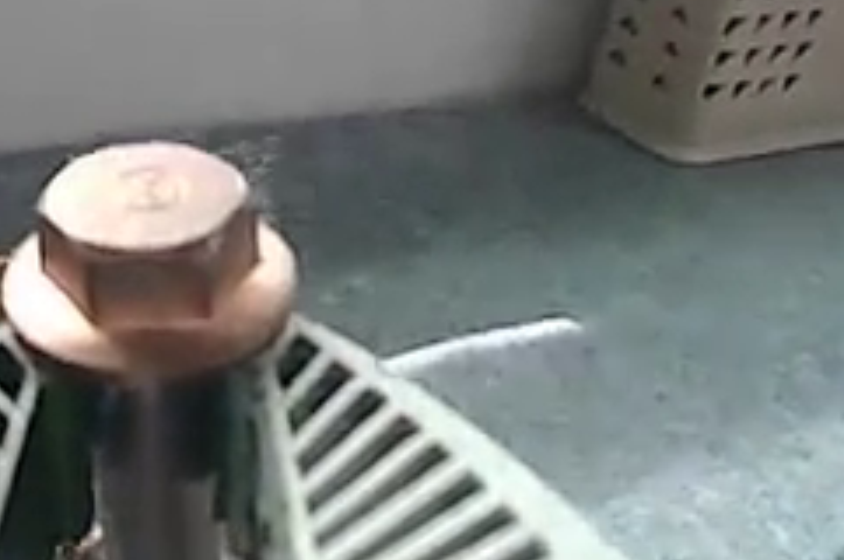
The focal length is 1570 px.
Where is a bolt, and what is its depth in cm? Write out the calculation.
Location: (148, 229)
Opposite edges: (40, 238), (257, 238)
Span in pixels = 257 - 40 = 217 px
True span ≈ 1.6 cm
Depth = focal length * true span / span in pixels = 1570 * 1.6 / 217 = 11.6 cm
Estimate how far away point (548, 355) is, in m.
0.521
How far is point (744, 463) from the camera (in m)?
0.485
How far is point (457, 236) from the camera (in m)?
0.585
